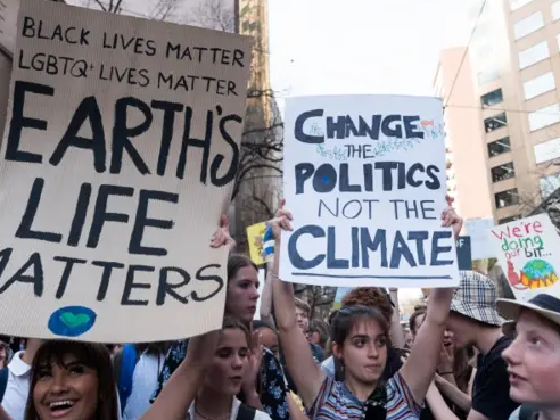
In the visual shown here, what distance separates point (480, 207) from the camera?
57.8 meters

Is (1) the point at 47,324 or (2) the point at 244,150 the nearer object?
(1) the point at 47,324

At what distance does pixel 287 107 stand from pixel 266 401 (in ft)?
5.60

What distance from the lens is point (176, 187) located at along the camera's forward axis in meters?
2.25

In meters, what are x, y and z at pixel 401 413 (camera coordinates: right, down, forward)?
(0.57, 0.97, 2.55)

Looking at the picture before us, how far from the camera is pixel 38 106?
7.34 ft

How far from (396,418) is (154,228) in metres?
1.43

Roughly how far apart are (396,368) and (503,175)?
169ft

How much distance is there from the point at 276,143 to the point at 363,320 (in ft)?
50.4

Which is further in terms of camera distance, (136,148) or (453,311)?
(453,311)

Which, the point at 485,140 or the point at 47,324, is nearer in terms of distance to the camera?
the point at 47,324

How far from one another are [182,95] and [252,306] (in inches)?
58.3

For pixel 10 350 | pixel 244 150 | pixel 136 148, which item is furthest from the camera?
pixel 244 150

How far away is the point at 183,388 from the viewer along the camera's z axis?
208 centimetres

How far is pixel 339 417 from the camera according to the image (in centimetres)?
254

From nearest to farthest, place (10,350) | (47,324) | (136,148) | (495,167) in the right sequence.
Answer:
(47,324) → (136,148) → (10,350) → (495,167)

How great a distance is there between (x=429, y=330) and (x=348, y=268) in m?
0.56

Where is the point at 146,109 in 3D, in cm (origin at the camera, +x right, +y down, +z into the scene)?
(-57, -43, 233)

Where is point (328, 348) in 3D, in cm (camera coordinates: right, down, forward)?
(43, 124, 485)

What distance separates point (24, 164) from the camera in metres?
2.15

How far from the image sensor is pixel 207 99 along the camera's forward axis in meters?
2.38

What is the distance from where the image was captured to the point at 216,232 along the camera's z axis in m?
2.23

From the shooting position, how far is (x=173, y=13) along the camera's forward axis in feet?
80.9
